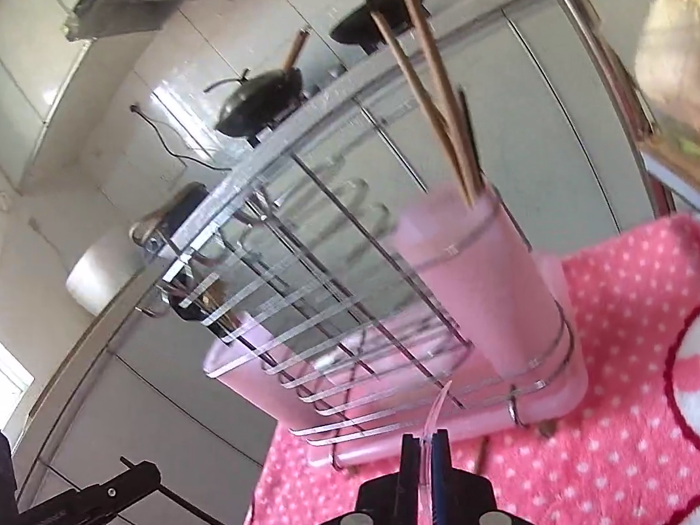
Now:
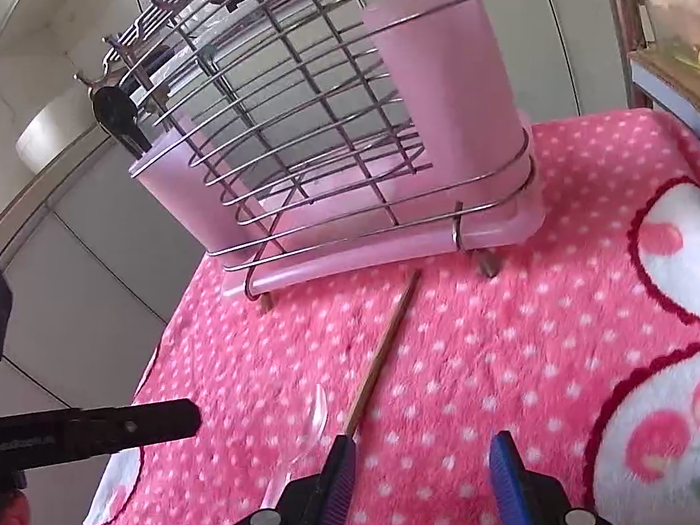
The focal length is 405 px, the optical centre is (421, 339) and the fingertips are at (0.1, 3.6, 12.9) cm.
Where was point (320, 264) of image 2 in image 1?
[399, 442]
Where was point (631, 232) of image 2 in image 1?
[666, 372]
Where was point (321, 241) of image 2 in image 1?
[397, 423]
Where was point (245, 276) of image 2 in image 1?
[330, 451]
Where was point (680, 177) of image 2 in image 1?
out of view
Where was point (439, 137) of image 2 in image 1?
[488, 341]
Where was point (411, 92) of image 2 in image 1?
[459, 314]
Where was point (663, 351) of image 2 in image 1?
[697, 490]
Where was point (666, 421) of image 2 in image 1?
out of view
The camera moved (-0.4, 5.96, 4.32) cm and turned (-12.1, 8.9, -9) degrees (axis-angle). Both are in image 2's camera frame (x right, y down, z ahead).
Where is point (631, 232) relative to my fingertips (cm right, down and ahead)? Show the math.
Same point in image 1: (666, 372)
Lens distortion: too large to triangulate
Depth by eye ≈ 22.4 cm
Right of the camera ≈ 13.2 cm
Down from the camera ≈ -6.8 cm
From the fingertips = (right, down, depth) - fingertips = (13.2, -6.8, 22.4) - (0.1, 3.6, 12.9) = (13.1, -10.4, 9.5) cm
Would closing now pinch that exact spot? no
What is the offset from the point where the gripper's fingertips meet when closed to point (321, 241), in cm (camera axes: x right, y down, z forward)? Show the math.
Same point in image 1: (397, 423)
Lens distortion: small
Without the rotation = (397, 423) rotated by (12.1, -8.9, 9) degrees = (328, 328)
Shift in y = 328 - 241 = 87 px
Pixels from centre = 328 - 339 = -11 px
Depth = (focal length · move down - pixels from centre · move ahead) / shift = (405 · 5.96 - (-11) · 4.32) / 87 = (2413.8 - (-47.52)) / 87 = 2461.32 / 87 = 28.3 cm
Right of the camera ≈ -7.3 cm
Down from the camera ≈ -7.1 cm
From the fingertips = (right, down, depth) - fingertips = (-7.3, -7.1, 28.3) - (0.1, 3.6, 12.9) = (-7.4, -10.7, 15.4) cm
Would closing now pinch that exact spot? no
